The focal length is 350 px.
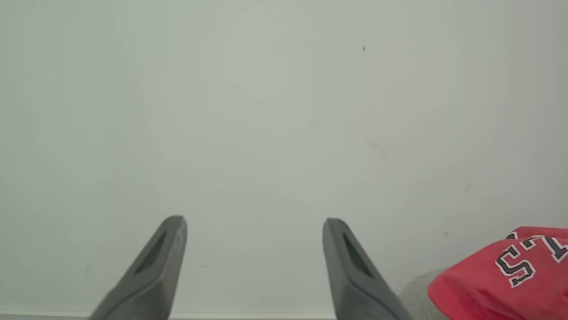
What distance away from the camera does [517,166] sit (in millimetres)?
598

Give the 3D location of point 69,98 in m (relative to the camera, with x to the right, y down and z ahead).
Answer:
(-0.390, -0.111, 0.626)

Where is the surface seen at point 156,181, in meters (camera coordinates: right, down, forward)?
(-0.245, 0.041, 0.656)

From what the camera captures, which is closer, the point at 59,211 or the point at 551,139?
the point at 551,139

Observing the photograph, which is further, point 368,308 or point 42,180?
point 42,180

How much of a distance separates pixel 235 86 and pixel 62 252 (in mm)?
531

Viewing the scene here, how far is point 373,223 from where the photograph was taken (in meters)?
0.645

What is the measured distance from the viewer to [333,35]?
56.9 cm

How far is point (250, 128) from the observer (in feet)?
2.026

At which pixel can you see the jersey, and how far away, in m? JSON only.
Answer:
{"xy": [566, 291], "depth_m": 0.215}

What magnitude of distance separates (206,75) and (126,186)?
0.267m

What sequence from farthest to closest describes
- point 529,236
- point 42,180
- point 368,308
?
point 42,180 → point 529,236 → point 368,308

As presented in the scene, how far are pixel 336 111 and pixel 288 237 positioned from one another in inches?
9.86

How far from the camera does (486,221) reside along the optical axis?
24.72 inches

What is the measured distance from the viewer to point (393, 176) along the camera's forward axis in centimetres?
62.0

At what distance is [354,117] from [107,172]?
470 mm

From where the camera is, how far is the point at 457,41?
0.557 m

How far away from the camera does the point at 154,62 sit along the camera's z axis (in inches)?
23.60
